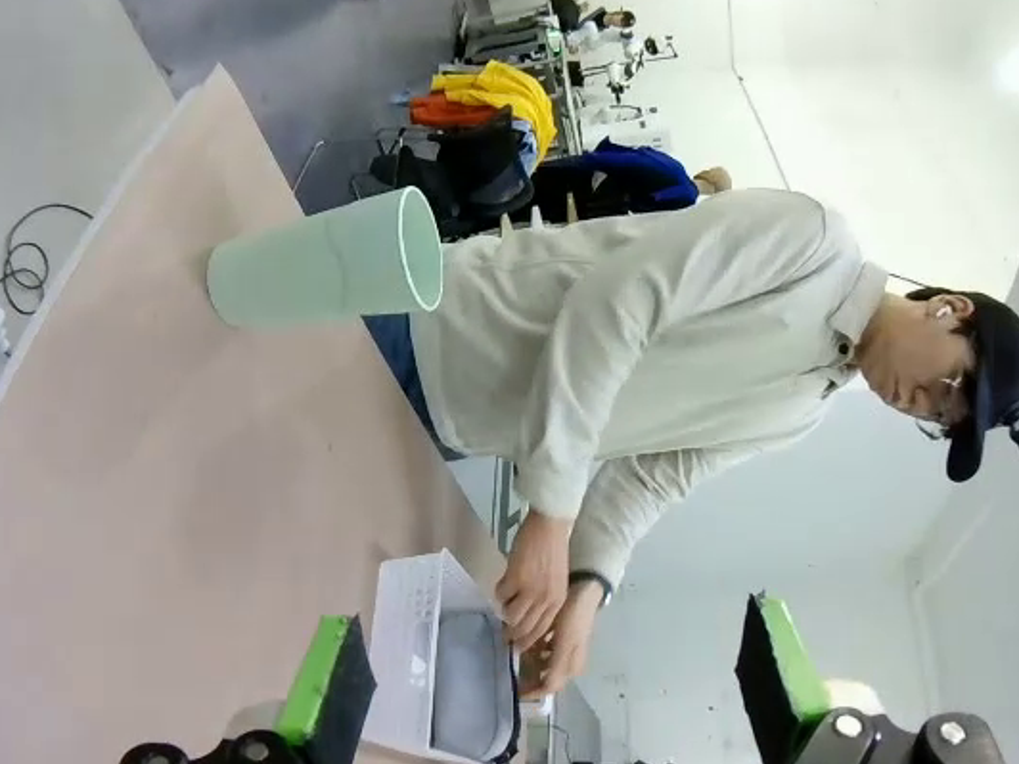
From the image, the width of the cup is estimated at 7.4 centimetres.
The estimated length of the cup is 17.4 centimetres.
